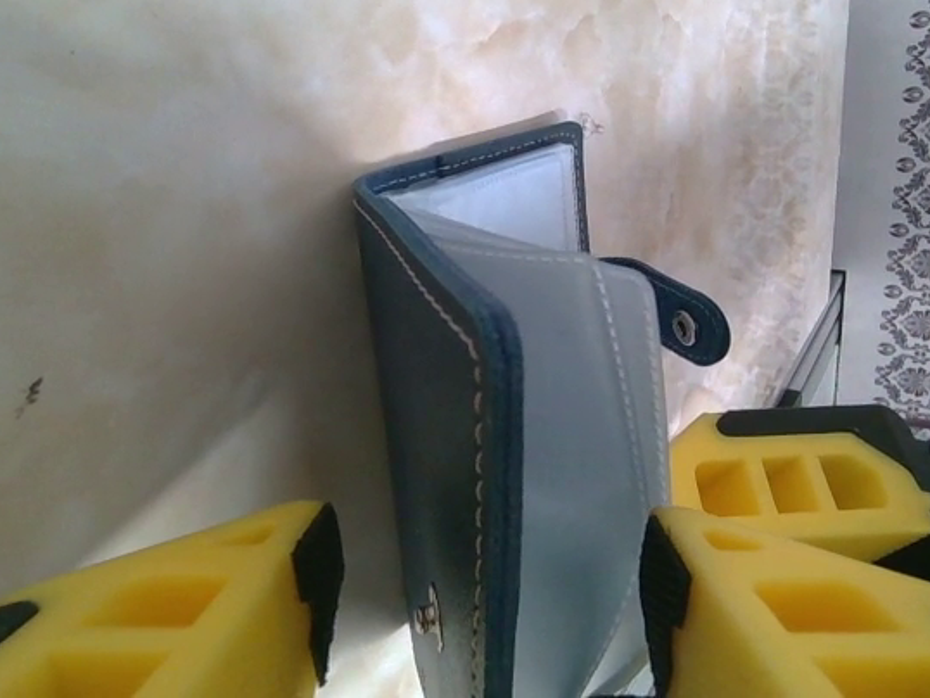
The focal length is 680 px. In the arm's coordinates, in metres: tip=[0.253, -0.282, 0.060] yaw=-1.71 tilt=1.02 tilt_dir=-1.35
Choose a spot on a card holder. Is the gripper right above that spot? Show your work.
Card holder: at (552, 507)
Spot straight below the gripper: (490, 537)
Offset right in the picture ≈ 0.010 m
Offset up in the picture ≈ 0.001 m
Picture right, in the arm's axes = (cos(yaw), sin(yaw)) = (cos(-1.71), sin(-1.71)) = (-0.139, -0.990)
Picture up, in the arm's axes = (-sin(yaw), cos(yaw)) = (0.990, -0.139)
Move = offset right × picture right + offset up × picture up = 0.010 × (-0.139, -0.990) + 0.001 × (0.990, -0.139) = (0.000, -0.010) m
Target = tip + move = (0.253, -0.282) + (0.000, -0.010) = (0.253, -0.292) m
Distance to move = √(0.000² + (-0.010)²) = 0.010 m
Lined up (within 0.02 m)? 0.010 < 0.02, so yes
